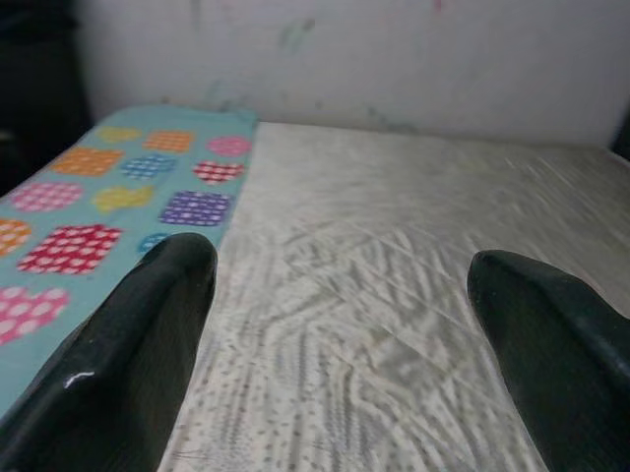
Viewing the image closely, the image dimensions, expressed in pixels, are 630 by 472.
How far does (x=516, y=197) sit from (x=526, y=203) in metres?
0.031

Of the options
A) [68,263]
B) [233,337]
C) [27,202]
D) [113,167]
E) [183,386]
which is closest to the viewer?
[183,386]

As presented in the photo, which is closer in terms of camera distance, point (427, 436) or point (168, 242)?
point (168, 242)

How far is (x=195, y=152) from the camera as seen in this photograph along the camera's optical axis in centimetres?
106.0

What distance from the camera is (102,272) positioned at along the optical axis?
66.8 centimetres

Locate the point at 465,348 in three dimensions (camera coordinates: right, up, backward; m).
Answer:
(0.221, -0.165, -0.594)

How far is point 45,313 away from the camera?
0.589 metres

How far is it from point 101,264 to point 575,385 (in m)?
0.741

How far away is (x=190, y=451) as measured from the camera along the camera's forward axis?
0.446m

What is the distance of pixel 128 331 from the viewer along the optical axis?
0.062m

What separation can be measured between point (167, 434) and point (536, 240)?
936 millimetres

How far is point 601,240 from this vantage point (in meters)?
0.889

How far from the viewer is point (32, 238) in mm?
725

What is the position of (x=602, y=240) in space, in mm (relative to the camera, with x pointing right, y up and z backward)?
(640, -6, -889)

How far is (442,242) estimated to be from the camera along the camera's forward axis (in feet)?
2.695

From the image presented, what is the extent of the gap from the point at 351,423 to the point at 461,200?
2.181ft

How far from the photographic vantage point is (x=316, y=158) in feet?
3.631

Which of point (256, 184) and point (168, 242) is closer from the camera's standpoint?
point (168, 242)

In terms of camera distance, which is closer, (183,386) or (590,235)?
(183,386)

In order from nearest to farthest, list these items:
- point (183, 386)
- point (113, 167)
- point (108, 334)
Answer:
1. point (108, 334)
2. point (183, 386)
3. point (113, 167)

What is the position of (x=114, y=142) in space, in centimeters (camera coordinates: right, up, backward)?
(-53.0, 25.3, -105.9)

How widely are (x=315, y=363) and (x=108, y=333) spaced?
517 mm

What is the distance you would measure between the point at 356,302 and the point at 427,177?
54.2 centimetres
